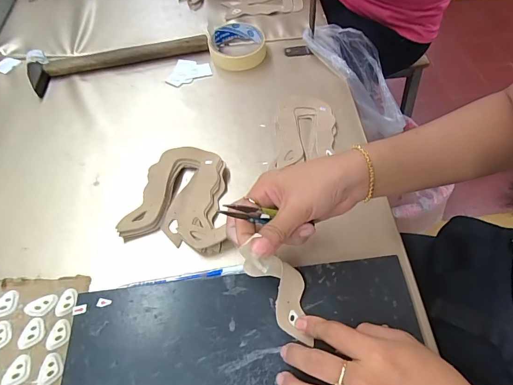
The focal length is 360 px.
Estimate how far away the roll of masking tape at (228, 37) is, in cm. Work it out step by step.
Endpoints: (208, 46), (266, 46)
Physical size ≈ 9.0 cm
Size in pixels = 266 - 208 = 58 px
Depth = focal length × physical size / size in pixels = 360 × 9.0 / 58 = 55.9 cm
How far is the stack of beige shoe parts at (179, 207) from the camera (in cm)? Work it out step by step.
Endpoints: (116, 225), (225, 225)
Physical size ≈ 12.3 cm
Size in pixels = 225 - 116 = 109 px
Depth = focal length × physical size / size in pixels = 360 × 12.3 / 109 = 40.6 cm
